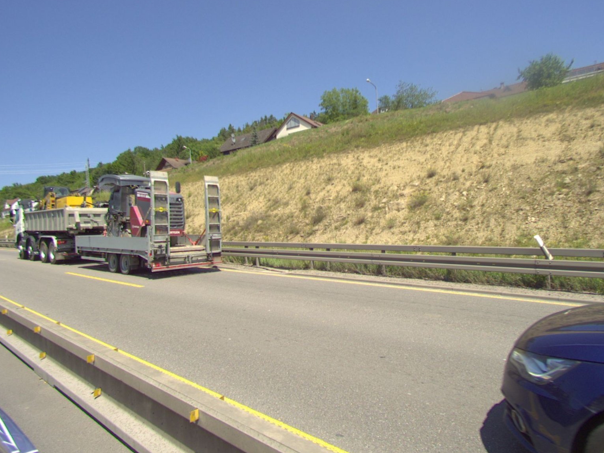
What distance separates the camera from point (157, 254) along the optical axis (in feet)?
37.5

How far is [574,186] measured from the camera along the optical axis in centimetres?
1328

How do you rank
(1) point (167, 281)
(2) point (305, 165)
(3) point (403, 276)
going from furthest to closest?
1. (2) point (305, 165)
2. (1) point (167, 281)
3. (3) point (403, 276)

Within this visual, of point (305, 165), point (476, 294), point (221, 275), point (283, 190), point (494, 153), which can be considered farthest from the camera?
point (305, 165)

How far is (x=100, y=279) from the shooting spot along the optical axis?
40.8 feet

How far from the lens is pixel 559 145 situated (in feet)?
52.7

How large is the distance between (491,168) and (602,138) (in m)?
4.04

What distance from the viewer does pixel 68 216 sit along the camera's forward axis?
16543 mm

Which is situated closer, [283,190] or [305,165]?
[283,190]

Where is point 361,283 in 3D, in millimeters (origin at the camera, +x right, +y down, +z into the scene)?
(1536, 1416, 10121)

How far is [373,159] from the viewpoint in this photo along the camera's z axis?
76.4ft

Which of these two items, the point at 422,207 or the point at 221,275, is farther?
the point at 422,207

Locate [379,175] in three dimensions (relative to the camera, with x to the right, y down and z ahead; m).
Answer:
(4.12, -2.65, 20.69)

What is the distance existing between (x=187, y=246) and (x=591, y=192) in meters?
12.9

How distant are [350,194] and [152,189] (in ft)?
34.3

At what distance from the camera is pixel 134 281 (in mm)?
11653

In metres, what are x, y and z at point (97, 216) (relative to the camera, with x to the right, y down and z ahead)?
(-8.57, -0.43, 16.70)

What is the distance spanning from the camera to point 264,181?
28657 mm

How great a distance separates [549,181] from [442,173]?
4818 mm

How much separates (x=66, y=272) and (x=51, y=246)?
4.22 meters

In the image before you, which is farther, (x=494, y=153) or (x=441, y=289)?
(x=494, y=153)

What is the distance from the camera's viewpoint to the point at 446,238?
13.8 m

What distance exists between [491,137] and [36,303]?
19.4m
